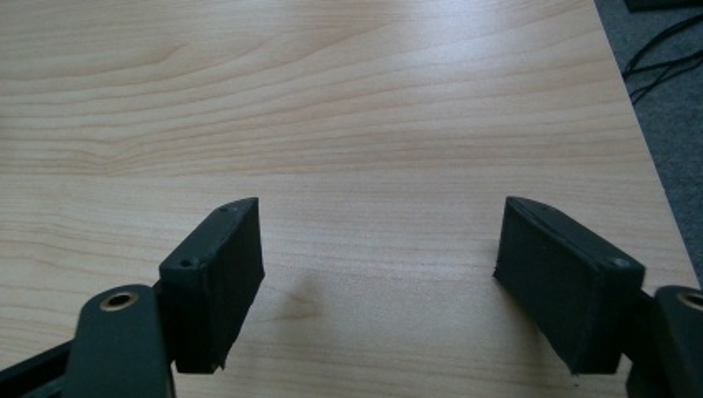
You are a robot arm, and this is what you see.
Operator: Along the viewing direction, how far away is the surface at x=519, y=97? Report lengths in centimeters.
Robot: 13.6 centimeters
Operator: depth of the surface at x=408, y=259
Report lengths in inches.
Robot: 4.4 inches
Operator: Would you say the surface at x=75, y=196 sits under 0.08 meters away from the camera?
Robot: no
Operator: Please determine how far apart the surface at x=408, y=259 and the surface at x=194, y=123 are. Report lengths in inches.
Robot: 4.5 inches
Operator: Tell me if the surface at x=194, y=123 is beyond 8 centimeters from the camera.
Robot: yes
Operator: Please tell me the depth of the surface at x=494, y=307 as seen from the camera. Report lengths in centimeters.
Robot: 10.2 centimeters
